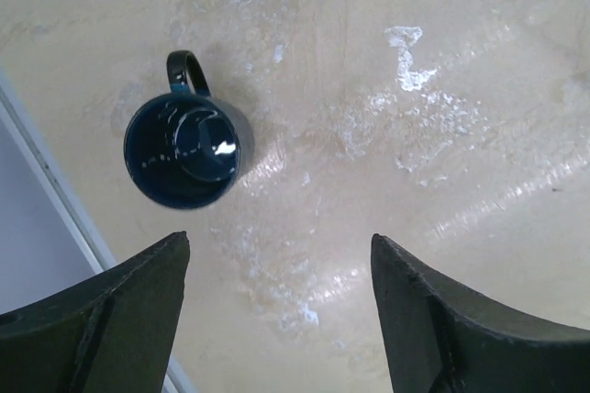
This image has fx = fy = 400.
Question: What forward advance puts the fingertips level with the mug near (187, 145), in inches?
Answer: Approx. 7.3 in.

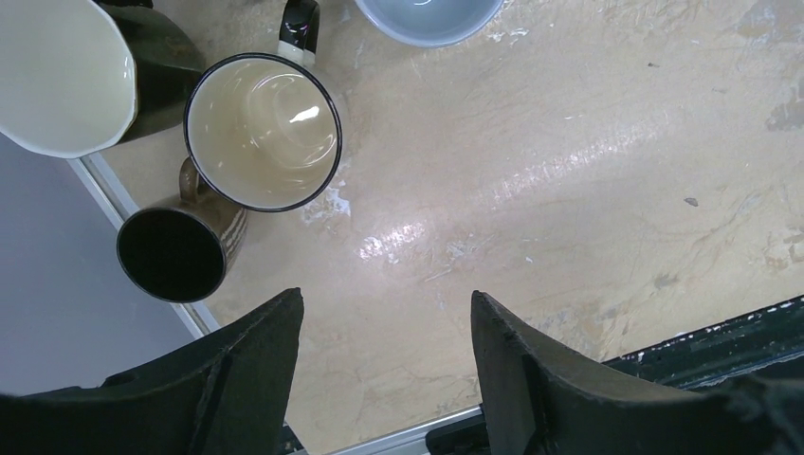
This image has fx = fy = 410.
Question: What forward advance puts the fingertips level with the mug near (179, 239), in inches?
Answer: Approx. 3.6 in.

